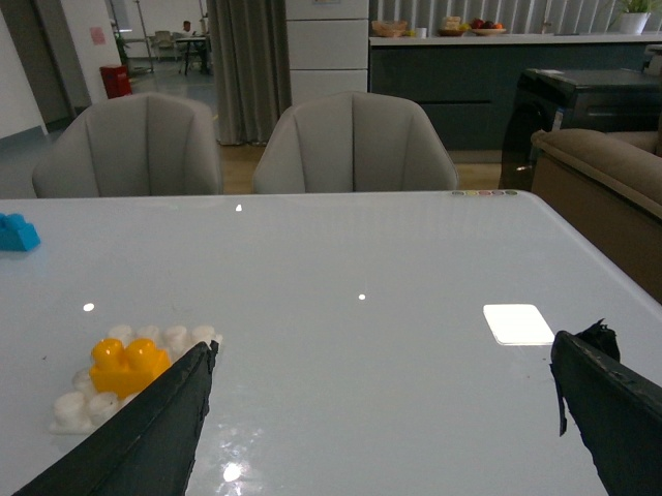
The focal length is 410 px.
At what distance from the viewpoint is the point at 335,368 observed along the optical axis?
0.442 metres

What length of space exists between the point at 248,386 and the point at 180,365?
0.354m

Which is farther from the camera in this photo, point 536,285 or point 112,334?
point 536,285

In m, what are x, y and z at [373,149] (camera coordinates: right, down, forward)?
(0.099, -0.244, 0.965)

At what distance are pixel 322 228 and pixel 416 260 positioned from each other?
0.185 meters

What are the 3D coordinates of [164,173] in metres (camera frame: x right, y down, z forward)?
(-0.414, -0.199, 1.020)

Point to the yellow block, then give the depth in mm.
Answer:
(125, 366), 377 mm

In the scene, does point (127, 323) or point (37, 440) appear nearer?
point (37, 440)

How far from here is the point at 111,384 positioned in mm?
376

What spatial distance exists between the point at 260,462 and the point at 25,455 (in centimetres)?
20.6

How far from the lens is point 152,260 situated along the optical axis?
644 millimetres

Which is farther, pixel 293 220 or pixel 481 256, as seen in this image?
pixel 293 220

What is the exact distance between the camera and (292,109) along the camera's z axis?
3.188 feet

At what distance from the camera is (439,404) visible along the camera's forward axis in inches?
15.75

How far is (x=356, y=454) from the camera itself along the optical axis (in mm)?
356

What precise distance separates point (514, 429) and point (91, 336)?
47.5cm

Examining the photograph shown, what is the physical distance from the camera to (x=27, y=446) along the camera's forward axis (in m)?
0.363

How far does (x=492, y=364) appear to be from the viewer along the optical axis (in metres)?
0.445
